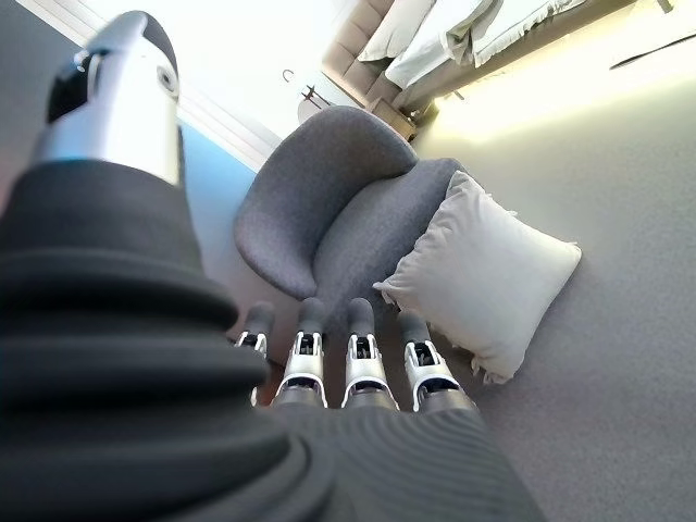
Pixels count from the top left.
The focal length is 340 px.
Prompt: the depth at the point at (657, 372)?
Response: 0.60 metres

Prompt: depth check: the point at (655, 79) vs the point at (227, 191), which is farther
Response: the point at (227, 191)

Prompt: Tell me if the point at (269, 178) is beyond 0.7 metres from the camera.
Response: yes

Prompt: The point at (481, 81) and the point at (297, 215): which is further from the camera?
Response: the point at (481, 81)

